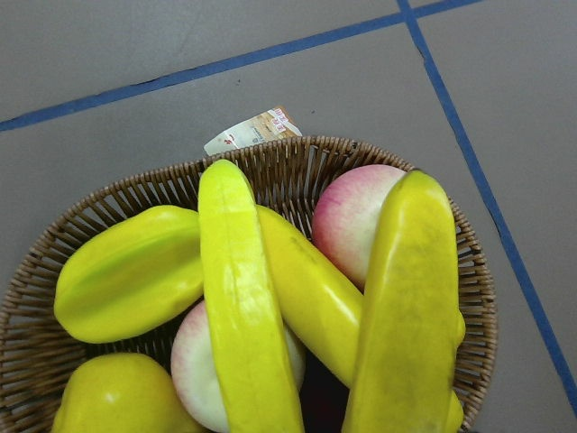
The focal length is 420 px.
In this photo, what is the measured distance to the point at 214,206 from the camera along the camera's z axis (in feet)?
0.758

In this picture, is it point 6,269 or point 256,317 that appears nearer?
point 256,317

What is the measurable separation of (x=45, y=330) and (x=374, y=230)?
21.6 cm

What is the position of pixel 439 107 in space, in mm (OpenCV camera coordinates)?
(125, -90, 348)

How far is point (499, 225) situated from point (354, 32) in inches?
7.92

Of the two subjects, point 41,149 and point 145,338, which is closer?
point 145,338

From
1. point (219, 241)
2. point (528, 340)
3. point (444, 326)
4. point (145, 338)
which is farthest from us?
point (528, 340)

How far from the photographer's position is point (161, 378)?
0.238 meters

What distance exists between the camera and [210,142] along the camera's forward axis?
1.043 feet

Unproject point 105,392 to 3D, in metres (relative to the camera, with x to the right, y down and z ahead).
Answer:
(-0.097, 0.094, 0.220)

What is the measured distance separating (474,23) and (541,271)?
8.70 inches

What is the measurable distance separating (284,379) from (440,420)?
0.068 metres

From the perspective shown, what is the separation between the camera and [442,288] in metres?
0.183

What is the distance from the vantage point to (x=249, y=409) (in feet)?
0.606

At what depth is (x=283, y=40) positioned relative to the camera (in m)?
0.349

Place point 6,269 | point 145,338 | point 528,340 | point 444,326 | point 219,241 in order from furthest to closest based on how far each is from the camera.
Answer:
point 528,340 > point 6,269 > point 145,338 > point 219,241 > point 444,326

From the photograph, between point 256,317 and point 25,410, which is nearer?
point 256,317

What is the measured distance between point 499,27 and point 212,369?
36.8 cm

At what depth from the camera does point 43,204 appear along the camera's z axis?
0.306 m

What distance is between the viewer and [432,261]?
18.6cm

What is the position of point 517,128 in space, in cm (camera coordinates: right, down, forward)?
(19.2, -7.3, 35.1)

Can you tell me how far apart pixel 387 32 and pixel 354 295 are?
0.249 meters

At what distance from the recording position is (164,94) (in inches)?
13.01
